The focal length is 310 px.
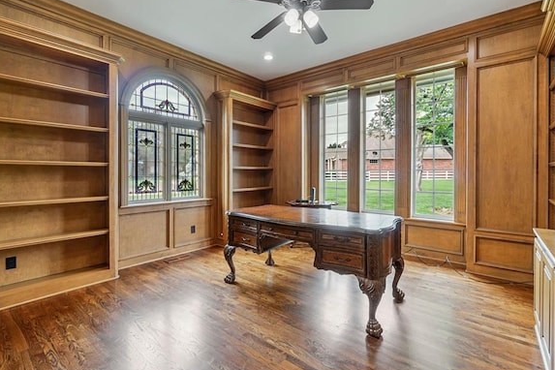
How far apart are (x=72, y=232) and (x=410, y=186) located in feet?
14.1

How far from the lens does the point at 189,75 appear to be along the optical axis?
4.66 m

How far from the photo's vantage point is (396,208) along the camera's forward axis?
454 cm

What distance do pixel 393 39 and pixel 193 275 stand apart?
13.1 feet

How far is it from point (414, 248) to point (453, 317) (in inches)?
65.3

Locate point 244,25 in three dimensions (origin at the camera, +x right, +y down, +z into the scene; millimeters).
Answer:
(-407, -1968, 3792)

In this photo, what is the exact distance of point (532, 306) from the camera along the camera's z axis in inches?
114

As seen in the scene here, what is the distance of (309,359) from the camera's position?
2184mm

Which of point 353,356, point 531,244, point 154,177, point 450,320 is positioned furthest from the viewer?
point 154,177

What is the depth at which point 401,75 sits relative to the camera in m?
4.33

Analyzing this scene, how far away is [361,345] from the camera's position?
2.34 m

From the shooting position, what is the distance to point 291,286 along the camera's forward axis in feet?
11.1

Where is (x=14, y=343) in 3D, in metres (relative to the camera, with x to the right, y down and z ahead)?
(-2.00, 1.20, 2.36)

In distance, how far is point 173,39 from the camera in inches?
163

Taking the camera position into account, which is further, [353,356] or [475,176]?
[475,176]

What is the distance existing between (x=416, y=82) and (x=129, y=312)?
4.53 m

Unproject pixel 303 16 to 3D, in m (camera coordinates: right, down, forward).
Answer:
(0.25, -1.59, 2.90)

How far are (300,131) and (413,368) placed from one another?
4.00 m

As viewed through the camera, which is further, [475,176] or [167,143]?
[167,143]

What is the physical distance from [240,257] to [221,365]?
2.32m

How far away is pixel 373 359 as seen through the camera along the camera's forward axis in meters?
2.18

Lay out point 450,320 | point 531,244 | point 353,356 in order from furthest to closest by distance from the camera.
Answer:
1. point 531,244
2. point 450,320
3. point 353,356

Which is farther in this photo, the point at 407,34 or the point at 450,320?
the point at 407,34
